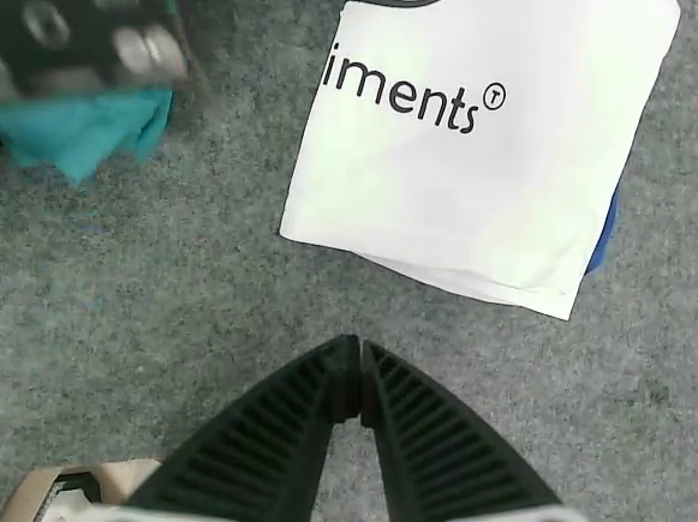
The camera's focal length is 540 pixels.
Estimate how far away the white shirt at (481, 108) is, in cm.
23.9
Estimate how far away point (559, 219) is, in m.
0.246
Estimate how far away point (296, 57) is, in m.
0.254
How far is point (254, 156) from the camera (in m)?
0.253
